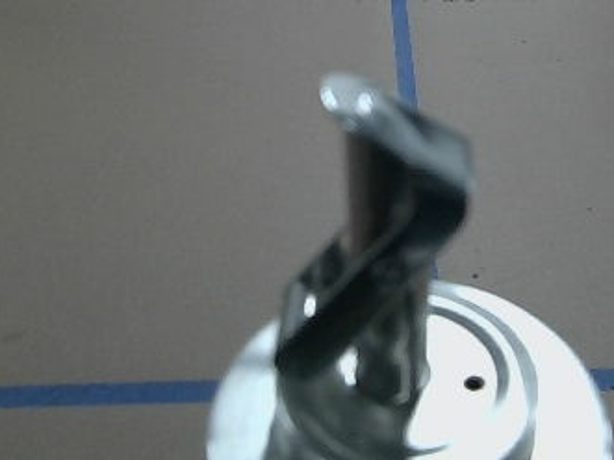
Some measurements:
Nearer to camera: the point at (453, 112), or the point at (512, 457)?
[a] the point at (453, 112)
[b] the point at (512, 457)
Answer:
[b] the point at (512, 457)
Compare the depth of the point at (531, 421) and the point at (561, 30). Which is farther?
[a] the point at (561, 30)
[b] the point at (531, 421)
Answer:
[a] the point at (561, 30)
Between the point at (332, 323) and the point at (332, 132), what's closest to the camera?
[a] the point at (332, 323)
[b] the point at (332, 132)
Answer:
[a] the point at (332, 323)
Not the pixel distance, the real one: how far is the point at (561, 30) from the point at (453, 112)?
[a] 12 centimeters
[b] 21 centimeters
Answer:
[a] 12 centimeters
Report the depth value at the point at (191, 43).
[a] 96 centimeters
[b] 53 centimeters
Answer:
[b] 53 centimeters
Not the pixel distance, the real one: how far is the point at (512, 457) from the point at (332, 323)?
[a] 4 centimeters
[b] 8 centimeters
Answer:
[a] 4 centimeters
Estimate, in the real 3D scene, the distance from the point at (531, 421) to the point at (332, 132).
[a] 70 centimeters
[b] 147 centimeters
[c] 33 centimeters
Answer:
[c] 33 centimeters
